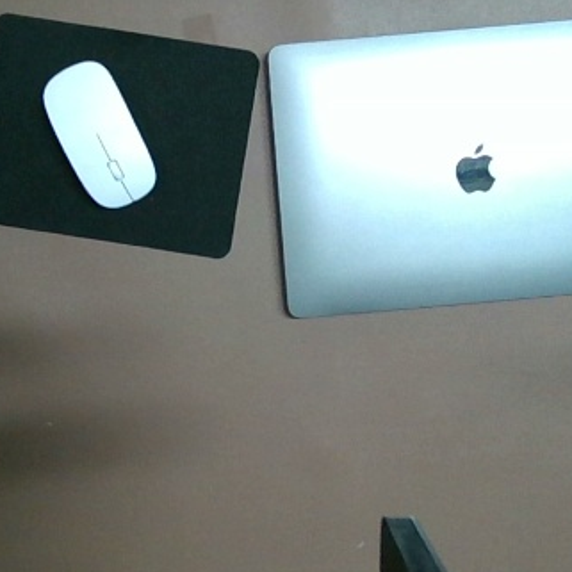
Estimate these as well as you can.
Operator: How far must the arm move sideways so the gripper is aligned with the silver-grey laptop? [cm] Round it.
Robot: 19 cm to the right
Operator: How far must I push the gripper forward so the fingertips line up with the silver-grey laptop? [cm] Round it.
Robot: ~38 cm
